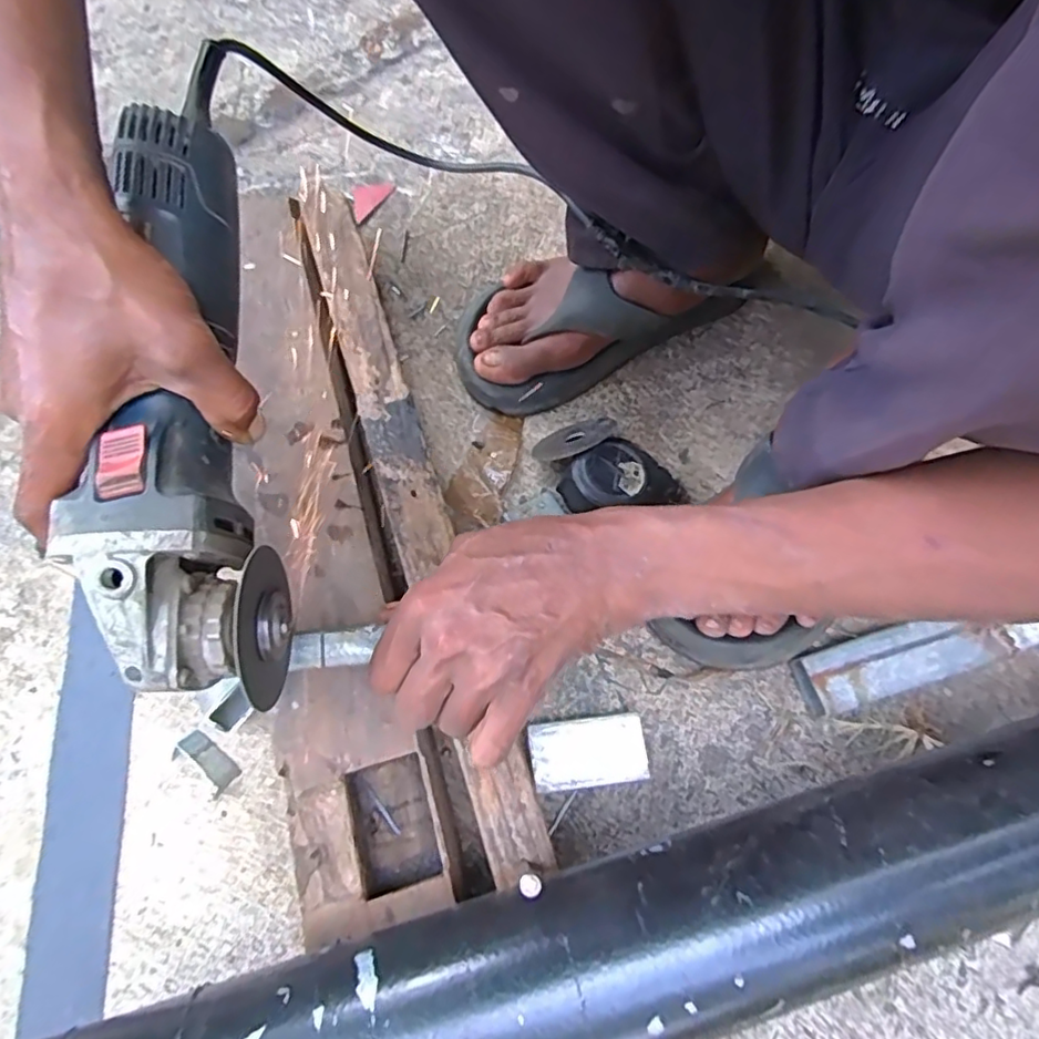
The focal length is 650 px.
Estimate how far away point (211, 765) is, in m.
0.382
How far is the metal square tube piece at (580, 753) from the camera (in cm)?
38.8
